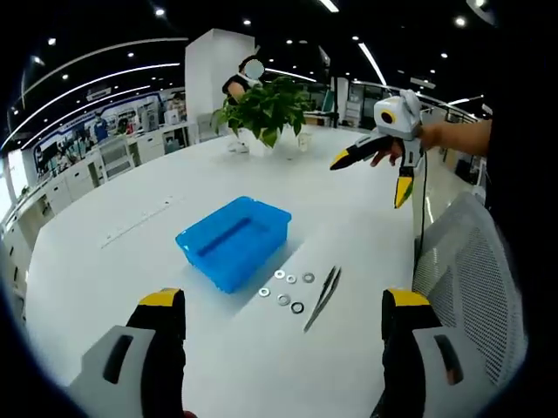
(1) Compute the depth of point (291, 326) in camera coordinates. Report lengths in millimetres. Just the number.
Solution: 200
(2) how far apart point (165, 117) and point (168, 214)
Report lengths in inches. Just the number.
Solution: 135.8
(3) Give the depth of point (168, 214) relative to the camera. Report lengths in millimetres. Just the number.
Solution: 394
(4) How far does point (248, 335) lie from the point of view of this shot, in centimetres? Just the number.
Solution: 18.6
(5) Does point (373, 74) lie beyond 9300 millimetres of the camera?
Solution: Nope.
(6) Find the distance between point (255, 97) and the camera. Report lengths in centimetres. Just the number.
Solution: 59.6
